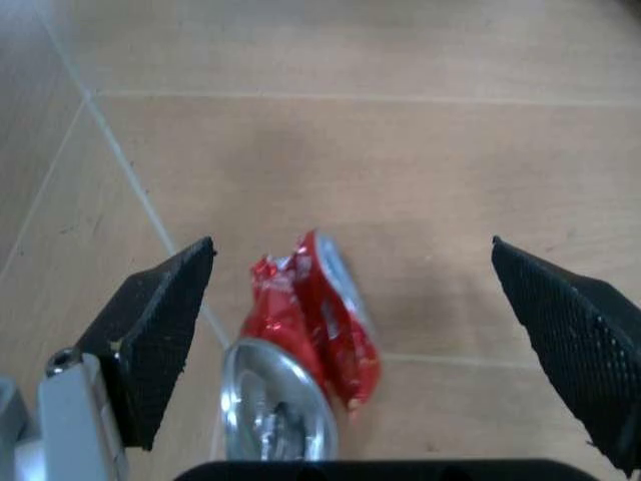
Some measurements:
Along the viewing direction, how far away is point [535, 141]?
I'd say 20.1 cm.

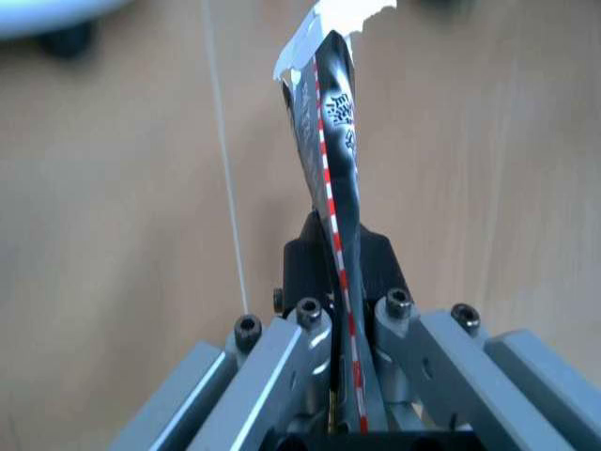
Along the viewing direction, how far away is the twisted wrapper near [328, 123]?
I'd say 11.6 cm.

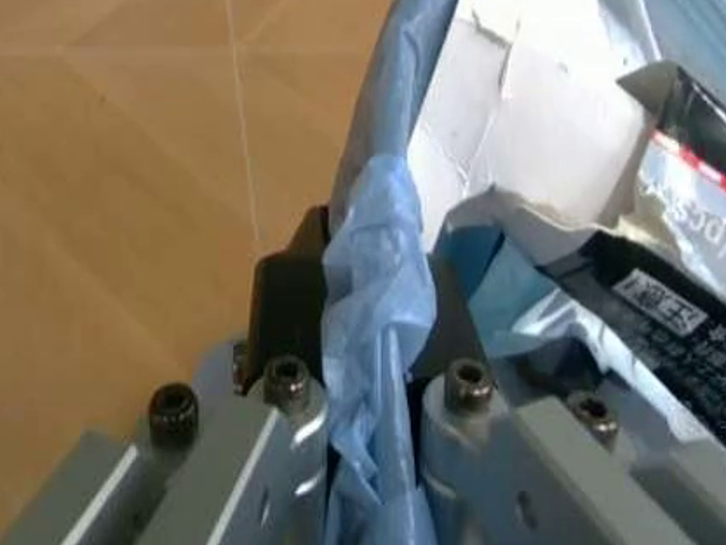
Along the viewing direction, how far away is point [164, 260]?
I'd say 50.6 cm.

